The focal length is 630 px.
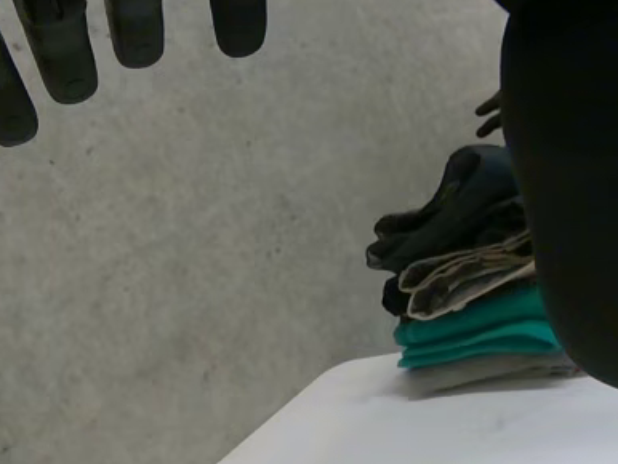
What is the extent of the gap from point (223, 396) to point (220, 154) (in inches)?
14.50

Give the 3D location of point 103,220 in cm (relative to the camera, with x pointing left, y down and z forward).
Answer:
(26.5, -1.5, 79.2)

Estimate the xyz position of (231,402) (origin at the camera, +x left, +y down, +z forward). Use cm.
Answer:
(10.9, 23.9, 85.9)

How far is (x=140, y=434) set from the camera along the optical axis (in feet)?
2.447

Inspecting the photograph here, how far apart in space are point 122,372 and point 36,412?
118mm

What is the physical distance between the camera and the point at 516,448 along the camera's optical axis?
541 millimetres

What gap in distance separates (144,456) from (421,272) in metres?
0.400

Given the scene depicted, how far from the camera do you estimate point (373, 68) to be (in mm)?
1362

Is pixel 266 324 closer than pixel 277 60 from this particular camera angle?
Yes

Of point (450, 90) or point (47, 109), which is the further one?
point (450, 90)

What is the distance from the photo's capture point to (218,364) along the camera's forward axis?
862 millimetres

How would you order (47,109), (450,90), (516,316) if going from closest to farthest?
(516,316)
(47,109)
(450,90)

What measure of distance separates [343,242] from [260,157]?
22.3 centimetres

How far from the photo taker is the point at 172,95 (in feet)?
3.072

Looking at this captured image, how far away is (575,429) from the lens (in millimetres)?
537

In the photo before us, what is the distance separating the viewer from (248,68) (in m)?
1.077

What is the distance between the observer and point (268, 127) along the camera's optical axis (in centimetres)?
107.3

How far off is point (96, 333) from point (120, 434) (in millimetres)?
125

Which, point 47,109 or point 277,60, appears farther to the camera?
point 277,60

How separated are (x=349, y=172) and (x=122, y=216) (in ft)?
1.689

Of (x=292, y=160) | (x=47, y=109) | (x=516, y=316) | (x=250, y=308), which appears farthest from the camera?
(x=292, y=160)

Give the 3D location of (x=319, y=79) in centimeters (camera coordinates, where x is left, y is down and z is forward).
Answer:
(-1.7, -28.8, 121.5)

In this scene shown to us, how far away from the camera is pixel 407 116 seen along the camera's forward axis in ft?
4.629
